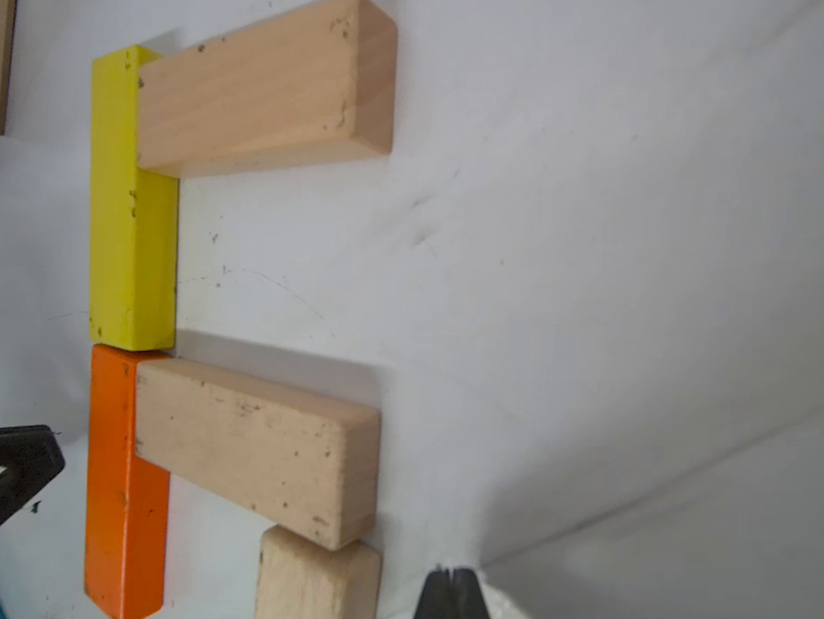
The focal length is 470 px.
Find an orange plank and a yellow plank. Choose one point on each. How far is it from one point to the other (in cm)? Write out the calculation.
Orange plank: at (126, 483), depth ~ 15.1 cm
Yellow plank: at (131, 280), depth ~ 14.5 cm
Difference in the image plane ~ 6.1 cm
Depth difference = 15.1 - 14.5 = 0.6 cm
Total distance = sqrt(difference in the image plane**2 + depth difference**2) = sqrt(6.1**2 + 0.6**2) = 6.1 cm
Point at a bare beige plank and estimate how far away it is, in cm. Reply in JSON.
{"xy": [275, 445], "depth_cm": 11.5}
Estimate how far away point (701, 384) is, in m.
0.081
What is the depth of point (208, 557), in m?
0.154
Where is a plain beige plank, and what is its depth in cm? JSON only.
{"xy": [317, 593], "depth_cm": 10.9}
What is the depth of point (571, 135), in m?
0.090
